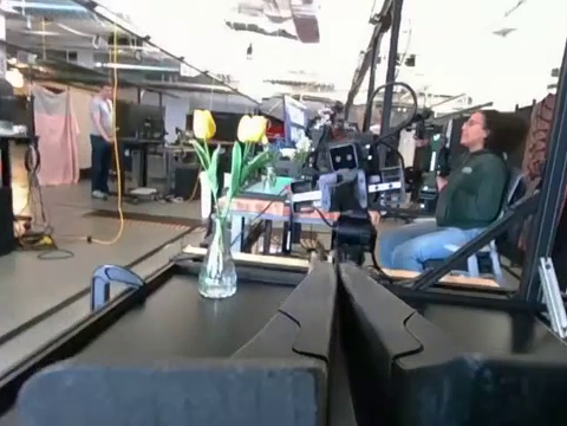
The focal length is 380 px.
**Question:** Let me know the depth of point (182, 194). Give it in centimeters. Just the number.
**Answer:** 595.9

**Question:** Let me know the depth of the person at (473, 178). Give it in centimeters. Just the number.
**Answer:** 196.9

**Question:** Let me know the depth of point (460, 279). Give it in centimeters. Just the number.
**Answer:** 82.8

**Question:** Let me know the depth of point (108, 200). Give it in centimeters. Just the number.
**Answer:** 553.7

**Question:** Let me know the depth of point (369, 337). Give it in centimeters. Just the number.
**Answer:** 7.1

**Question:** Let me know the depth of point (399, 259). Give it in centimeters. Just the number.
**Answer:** 222.1

